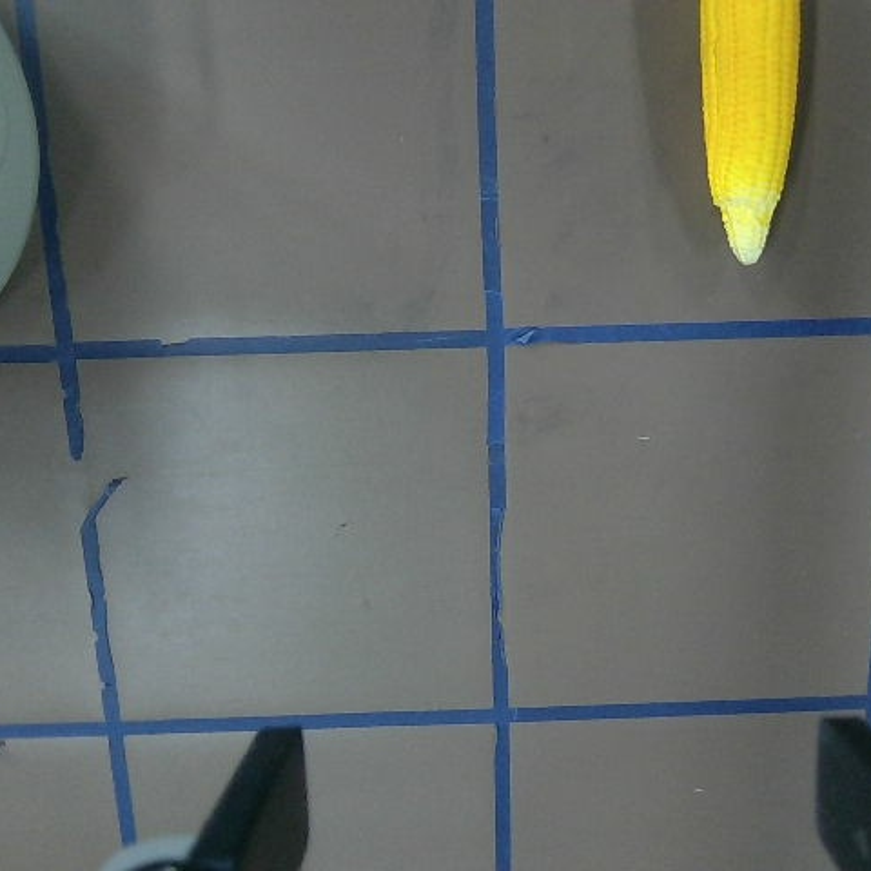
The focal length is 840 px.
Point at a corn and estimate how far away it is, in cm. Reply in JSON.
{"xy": [750, 109], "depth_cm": 41.9}
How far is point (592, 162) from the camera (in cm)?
46.3
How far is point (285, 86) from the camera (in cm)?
45.1
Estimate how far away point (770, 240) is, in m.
0.47
